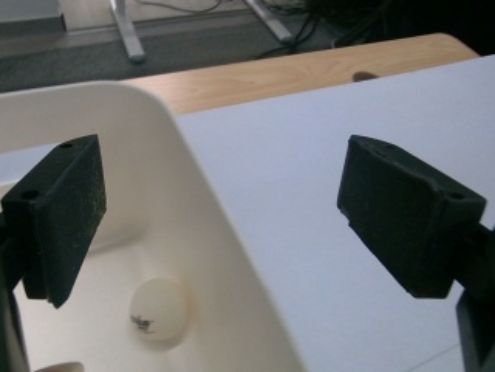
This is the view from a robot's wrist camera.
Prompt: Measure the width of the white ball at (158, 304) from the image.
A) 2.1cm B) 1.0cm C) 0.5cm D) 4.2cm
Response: D

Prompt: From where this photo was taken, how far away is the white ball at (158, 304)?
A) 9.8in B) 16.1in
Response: A

